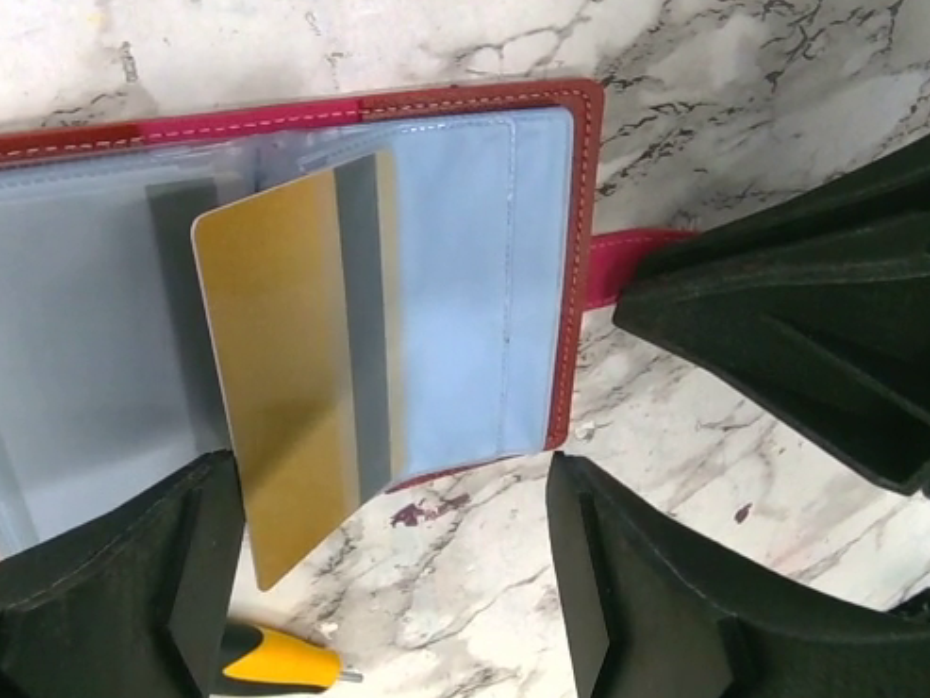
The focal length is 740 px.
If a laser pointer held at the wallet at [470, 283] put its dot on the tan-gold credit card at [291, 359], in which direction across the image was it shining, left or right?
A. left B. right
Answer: A
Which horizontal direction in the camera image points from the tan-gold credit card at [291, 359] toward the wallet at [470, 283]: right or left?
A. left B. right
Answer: B
